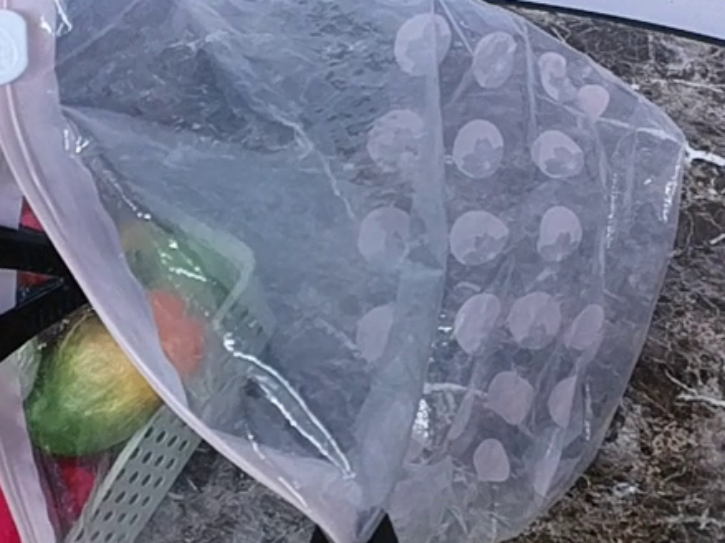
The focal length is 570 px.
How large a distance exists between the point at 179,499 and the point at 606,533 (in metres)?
0.27

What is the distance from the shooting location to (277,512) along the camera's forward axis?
327 millimetres

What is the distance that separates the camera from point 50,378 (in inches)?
9.24

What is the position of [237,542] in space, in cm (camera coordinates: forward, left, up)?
(32.1, 7.7, -16.9)

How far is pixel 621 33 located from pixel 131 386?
19.32 inches

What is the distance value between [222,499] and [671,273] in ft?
1.09

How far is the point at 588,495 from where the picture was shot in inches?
11.82

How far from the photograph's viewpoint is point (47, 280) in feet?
0.57

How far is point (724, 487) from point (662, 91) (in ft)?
1.04

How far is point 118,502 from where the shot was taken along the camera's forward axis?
28.4 cm

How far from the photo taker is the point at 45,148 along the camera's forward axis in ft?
0.26

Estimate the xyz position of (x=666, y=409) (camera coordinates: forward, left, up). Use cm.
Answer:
(31.3, -18.9, -8.8)

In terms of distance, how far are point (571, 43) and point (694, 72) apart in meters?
0.12

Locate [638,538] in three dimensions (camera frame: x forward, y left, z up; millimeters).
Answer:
(282, -162, -158)

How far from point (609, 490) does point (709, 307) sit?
0.14 m

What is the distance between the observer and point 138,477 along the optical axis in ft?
0.96

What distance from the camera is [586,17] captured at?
475 mm

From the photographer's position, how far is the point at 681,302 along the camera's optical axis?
34.1 centimetres
